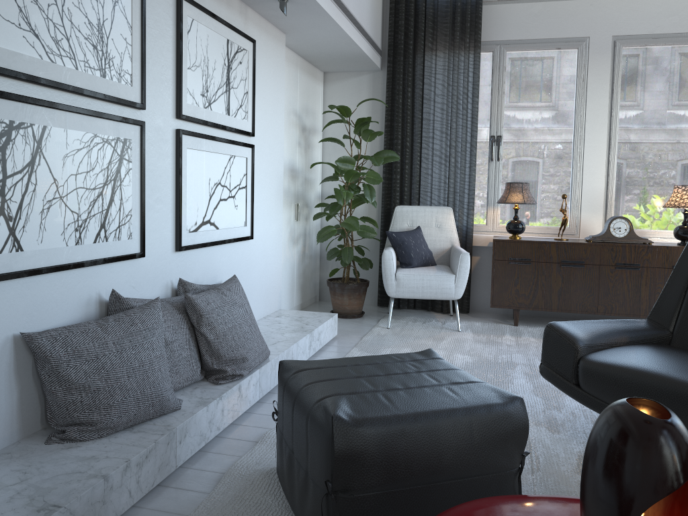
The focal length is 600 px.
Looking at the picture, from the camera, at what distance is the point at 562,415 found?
2.47 metres

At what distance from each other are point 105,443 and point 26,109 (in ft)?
3.27

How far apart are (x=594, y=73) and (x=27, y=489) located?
430 centimetres

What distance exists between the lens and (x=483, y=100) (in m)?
4.59

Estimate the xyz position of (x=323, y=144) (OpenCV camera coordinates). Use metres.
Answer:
(-0.17, -0.74, 4.92)

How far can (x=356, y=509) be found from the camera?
55.8 inches

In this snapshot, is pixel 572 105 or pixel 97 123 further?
pixel 572 105

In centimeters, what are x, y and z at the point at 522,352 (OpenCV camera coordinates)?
(103, 68, 344)

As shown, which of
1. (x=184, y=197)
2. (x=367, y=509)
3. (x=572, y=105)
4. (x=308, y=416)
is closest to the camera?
(x=367, y=509)

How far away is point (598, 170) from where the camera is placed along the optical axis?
4.39 m

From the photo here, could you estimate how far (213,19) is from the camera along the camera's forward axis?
2780 mm

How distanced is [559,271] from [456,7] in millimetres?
2080

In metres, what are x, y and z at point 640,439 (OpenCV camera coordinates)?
(0.39, 0.27, 0.79)

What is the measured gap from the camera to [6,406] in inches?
67.1

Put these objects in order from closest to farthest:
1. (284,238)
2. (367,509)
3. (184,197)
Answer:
(367,509) → (184,197) → (284,238)

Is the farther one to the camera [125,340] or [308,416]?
[125,340]

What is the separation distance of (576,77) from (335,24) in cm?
199

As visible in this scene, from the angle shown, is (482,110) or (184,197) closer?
(184,197)

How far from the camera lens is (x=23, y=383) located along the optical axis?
1761 millimetres

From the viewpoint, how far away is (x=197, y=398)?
2139 millimetres

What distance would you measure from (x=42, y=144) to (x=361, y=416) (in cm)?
123

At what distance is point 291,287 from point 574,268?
6.46 feet

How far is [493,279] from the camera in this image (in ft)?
13.6
